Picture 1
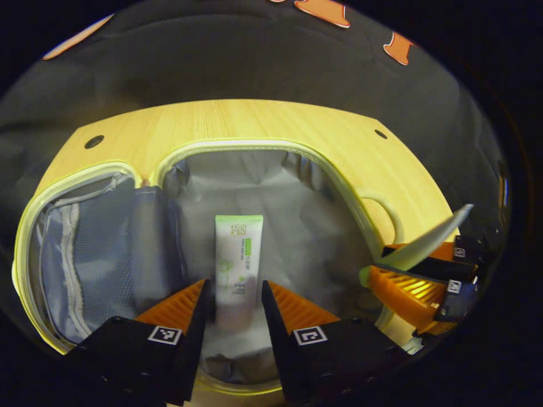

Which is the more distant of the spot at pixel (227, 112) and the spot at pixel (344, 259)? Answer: spot at pixel (227, 112)
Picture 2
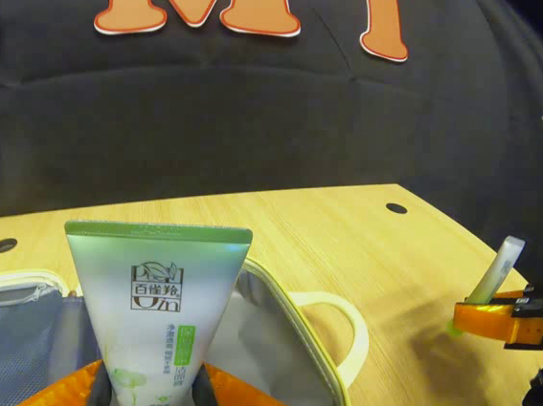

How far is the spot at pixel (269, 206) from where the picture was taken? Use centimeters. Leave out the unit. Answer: 63.1
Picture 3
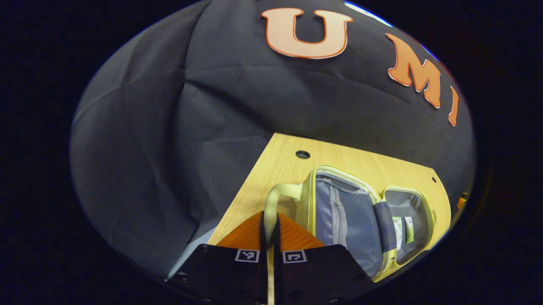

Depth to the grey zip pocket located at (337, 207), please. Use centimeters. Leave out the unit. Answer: 21.5
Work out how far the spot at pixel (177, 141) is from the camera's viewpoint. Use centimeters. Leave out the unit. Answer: 45.0
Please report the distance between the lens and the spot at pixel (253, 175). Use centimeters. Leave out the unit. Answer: 38.3
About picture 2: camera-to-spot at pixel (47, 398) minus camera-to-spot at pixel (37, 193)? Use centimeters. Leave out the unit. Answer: -41.8
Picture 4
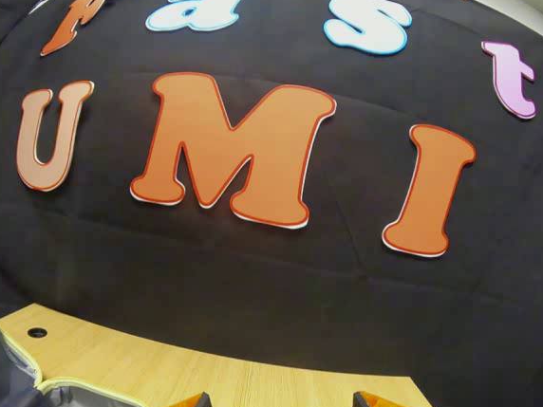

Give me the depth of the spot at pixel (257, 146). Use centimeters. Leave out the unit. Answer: 54.5
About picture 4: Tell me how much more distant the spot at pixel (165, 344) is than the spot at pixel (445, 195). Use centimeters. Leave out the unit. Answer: 9.0
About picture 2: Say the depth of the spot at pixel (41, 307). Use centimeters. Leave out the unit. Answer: 24.0
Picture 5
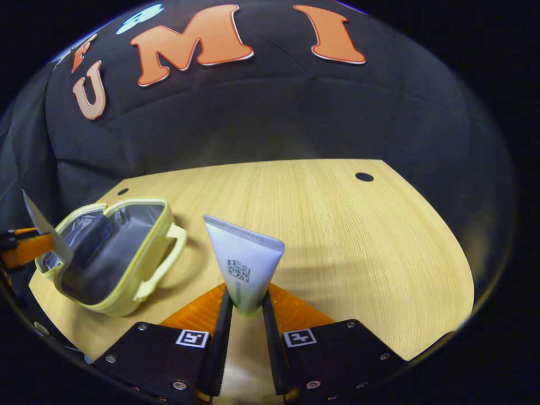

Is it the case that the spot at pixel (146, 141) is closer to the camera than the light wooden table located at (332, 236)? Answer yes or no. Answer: No
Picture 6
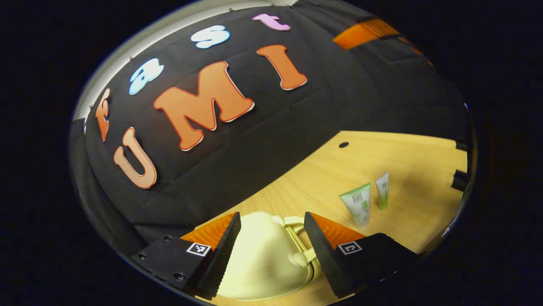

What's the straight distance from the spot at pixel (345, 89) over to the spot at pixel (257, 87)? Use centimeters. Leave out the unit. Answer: 48.1
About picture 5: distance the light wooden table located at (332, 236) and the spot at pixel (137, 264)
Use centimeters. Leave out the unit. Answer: 29.9
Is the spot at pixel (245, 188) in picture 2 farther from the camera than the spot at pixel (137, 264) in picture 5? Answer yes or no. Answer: Yes
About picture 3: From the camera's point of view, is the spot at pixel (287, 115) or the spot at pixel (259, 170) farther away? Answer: spot at pixel (287, 115)
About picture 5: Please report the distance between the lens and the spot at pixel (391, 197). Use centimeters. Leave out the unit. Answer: 38.1
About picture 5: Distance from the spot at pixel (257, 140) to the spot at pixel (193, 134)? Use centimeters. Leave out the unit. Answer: 20.4
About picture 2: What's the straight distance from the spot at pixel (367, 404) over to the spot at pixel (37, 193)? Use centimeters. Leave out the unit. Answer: 69.4
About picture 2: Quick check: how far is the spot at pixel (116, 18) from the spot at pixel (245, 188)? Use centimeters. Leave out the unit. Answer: 46.8
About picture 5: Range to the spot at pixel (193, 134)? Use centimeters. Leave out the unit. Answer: 52.5
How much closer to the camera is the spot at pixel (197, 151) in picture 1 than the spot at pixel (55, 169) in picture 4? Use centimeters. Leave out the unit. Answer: 40.5
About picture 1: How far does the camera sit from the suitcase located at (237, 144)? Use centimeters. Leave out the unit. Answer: 19.9
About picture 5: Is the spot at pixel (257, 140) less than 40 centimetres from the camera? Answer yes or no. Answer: No
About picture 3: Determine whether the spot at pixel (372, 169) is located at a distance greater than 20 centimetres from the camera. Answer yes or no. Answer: Yes
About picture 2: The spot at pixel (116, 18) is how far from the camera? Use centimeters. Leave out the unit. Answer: 37.4
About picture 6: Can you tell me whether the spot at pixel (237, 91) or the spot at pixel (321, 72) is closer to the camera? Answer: spot at pixel (237, 91)
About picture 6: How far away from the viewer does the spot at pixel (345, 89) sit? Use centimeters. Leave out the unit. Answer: 57.6
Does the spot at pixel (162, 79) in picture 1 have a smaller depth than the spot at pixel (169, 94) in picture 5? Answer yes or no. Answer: Yes
